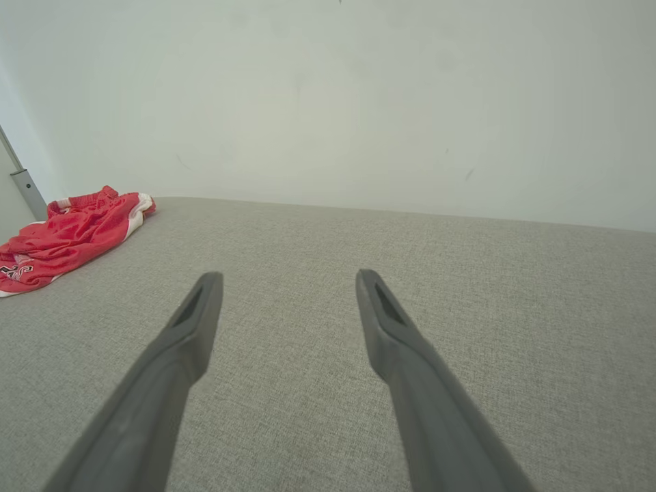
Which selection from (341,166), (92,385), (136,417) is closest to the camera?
(136,417)

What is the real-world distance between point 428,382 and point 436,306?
0.609 ft

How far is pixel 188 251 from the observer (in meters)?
0.361

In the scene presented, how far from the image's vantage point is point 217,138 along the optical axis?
66.3 cm

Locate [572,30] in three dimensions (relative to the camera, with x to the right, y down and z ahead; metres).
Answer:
(0.276, -0.243, 0.404)

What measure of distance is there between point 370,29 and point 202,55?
0.304m

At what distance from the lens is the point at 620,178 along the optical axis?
0.445 meters

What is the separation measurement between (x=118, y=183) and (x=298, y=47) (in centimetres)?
61.4

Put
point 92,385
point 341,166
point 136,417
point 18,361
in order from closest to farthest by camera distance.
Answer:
point 136,417 < point 92,385 < point 18,361 < point 341,166

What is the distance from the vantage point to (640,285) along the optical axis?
0.249 meters

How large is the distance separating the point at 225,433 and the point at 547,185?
0.504 meters

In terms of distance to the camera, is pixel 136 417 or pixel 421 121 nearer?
pixel 136 417

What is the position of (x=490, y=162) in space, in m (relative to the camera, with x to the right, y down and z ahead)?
(0.228, -0.117, 0.498)

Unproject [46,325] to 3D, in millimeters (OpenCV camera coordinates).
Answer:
(-258, 72, 280)

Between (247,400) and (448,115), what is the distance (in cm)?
45.9

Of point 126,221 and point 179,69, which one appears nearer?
point 126,221

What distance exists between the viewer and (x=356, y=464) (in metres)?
0.160

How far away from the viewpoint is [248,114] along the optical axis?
615 mm

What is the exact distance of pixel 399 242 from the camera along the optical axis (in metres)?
0.338

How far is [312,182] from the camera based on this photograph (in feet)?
2.041

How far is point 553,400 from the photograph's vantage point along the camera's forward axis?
0.178 metres

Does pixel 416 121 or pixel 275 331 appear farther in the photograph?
pixel 416 121

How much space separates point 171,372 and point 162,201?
57.7 cm
